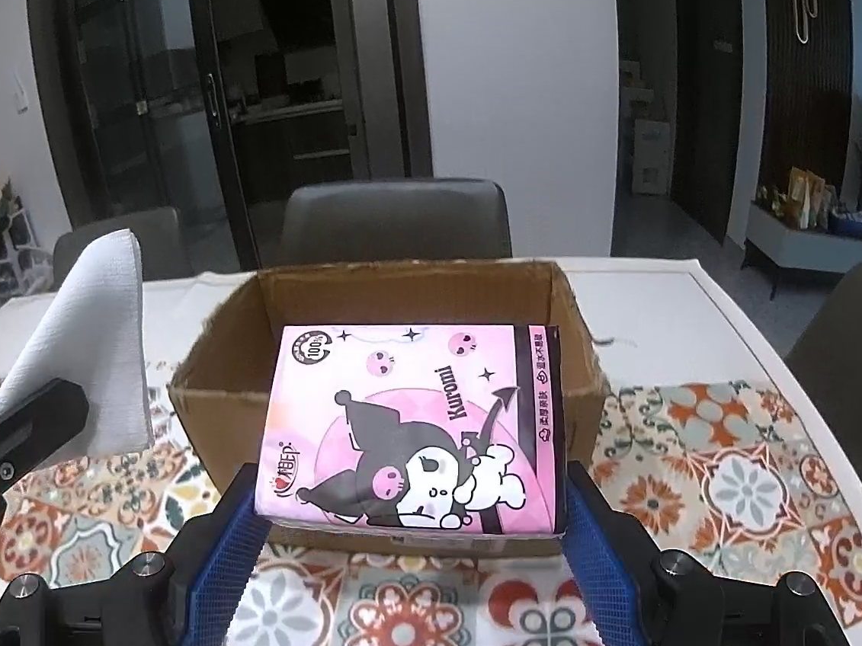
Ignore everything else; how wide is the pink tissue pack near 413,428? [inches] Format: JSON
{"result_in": 2.6}
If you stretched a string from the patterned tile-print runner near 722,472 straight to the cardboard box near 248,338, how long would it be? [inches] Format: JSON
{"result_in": 15.6}
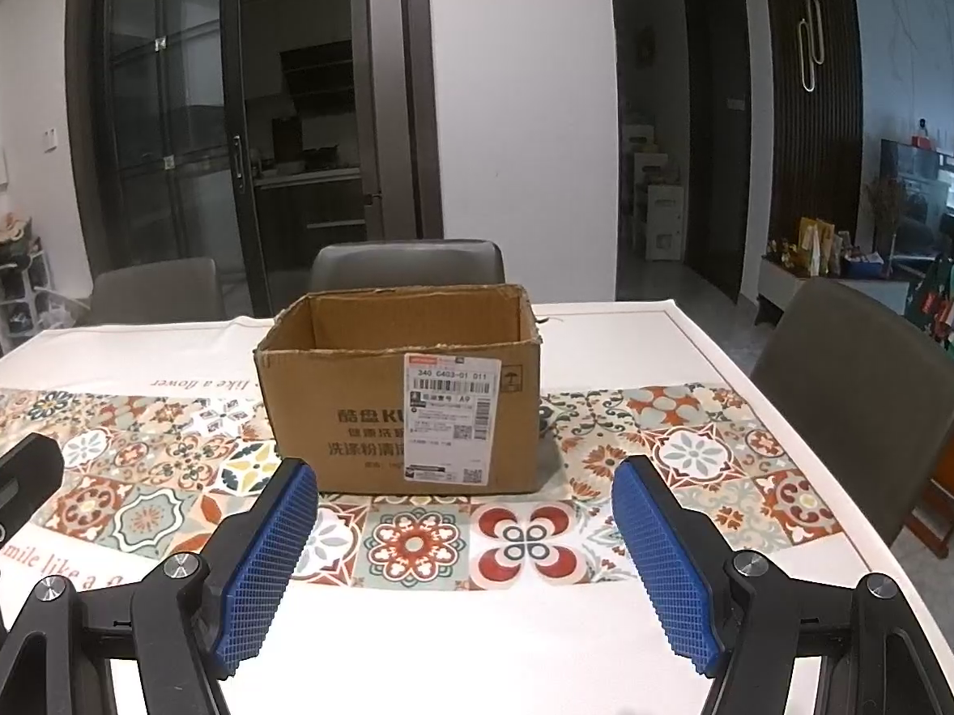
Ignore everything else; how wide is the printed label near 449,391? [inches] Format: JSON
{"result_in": 2.8}
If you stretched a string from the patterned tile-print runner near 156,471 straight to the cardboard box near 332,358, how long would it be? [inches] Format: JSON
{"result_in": 11.4}
